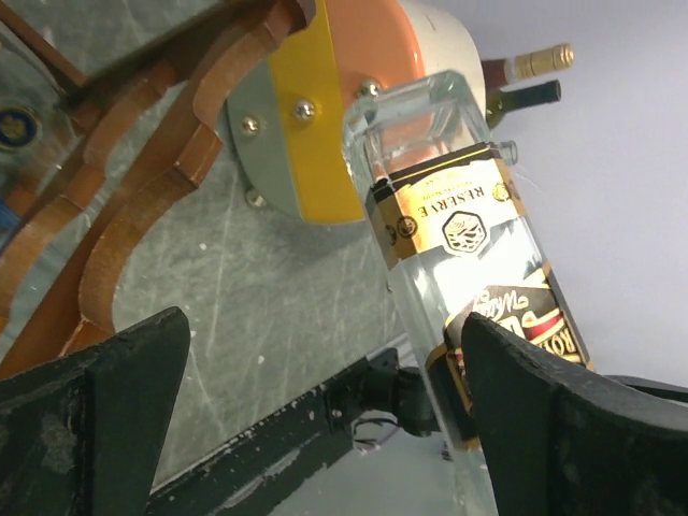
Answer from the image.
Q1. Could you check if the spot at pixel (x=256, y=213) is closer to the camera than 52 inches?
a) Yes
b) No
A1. a) Yes

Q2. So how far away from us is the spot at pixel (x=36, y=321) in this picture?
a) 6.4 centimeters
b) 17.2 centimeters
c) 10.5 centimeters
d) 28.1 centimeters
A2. b) 17.2 centimeters

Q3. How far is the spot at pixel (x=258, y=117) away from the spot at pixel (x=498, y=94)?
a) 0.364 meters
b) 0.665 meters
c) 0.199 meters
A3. a) 0.364 meters

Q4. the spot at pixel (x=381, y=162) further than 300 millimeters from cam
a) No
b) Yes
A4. a) No

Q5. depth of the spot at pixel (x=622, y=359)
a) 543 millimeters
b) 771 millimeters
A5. b) 771 millimeters

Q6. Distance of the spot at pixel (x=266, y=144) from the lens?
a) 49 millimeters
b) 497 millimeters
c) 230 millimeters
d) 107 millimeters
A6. b) 497 millimeters

